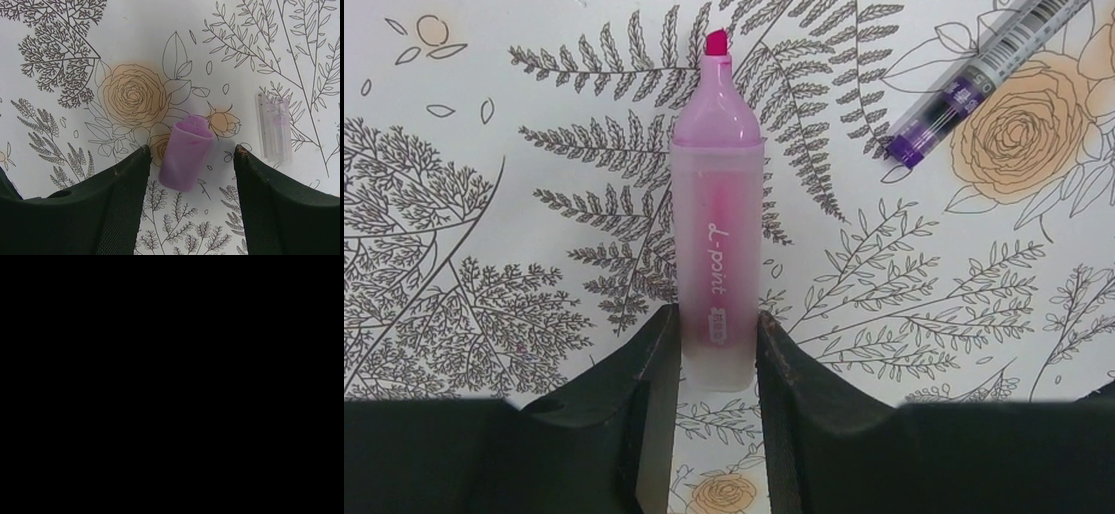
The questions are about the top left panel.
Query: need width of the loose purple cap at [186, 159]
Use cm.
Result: 2.2 cm.
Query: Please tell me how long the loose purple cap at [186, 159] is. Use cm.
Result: 4.6 cm.
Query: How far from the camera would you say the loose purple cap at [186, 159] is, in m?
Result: 0.136 m.
